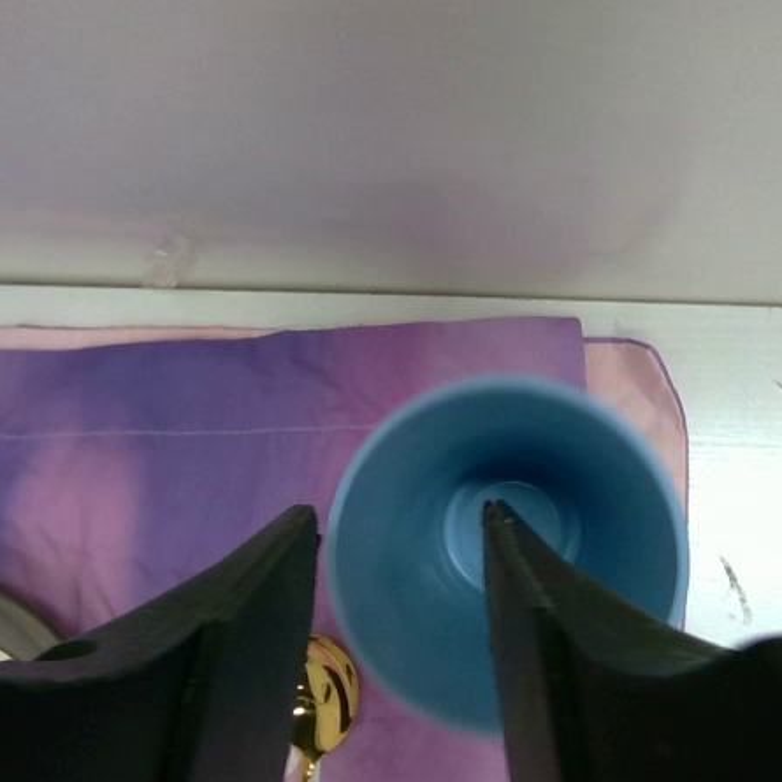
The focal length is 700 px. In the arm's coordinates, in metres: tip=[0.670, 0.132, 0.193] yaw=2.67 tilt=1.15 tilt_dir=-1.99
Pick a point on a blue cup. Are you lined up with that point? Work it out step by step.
Blue cup: at (531, 443)
Spot straight below the gripper: (460, 567)
Error right in the image ≈ 0.030 m
Error up in the image ≈ 0.024 m
Image right, in the arm's axes = (cos(yaw), sin(yaw)) = (cos(2.67), sin(2.67)) = (-0.891, 0.454)
Image up, in the arm's axes = (-sin(yaw), cos(yaw)) = (-0.454, -0.891)
Move = error right × image right + error up × image up = 0.030 × (-0.891, 0.454) + 0.024 × (-0.454, -0.891) = (-0.038, -0.008) m
Target = tip + move = (0.670, 0.132) + (-0.038, -0.008) = (0.632, 0.124) m
Distance to move = √((-0.038)² + (-0.008)²) = 0.039 m
Lined up (within 0.02 m)? 0.039 ≥ 0.02, so no
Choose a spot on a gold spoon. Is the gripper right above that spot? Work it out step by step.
Gold spoon: at (324, 712)
Spot straight below the gripper: (460, 567)
Error right in the image ≈ -0.054 m
Error up in the image ≈ -0.055 m
Image right, in the arm's axes = (cos(yaw), sin(yaw)) = (cos(2.67), sin(2.67)) = (-0.891, 0.454)
Image up, in the arm's axes = (-sin(yaw), cos(yaw)) = (-0.454, -0.891)
Move = error right × image right + error up × image up = -0.054 × (-0.891, 0.454) + (-0.055) × (-0.454, -0.891) = (0.073, 0.024) m
Target = tip + move = (0.670, 0.132) + (0.073, 0.024) = (0.743, 0.156) m
Distance to move = √(0.073² + 0.024²) = 0.077 m
Lined up (within 0.02 m)? 0.077 ≥ 0.02, so no
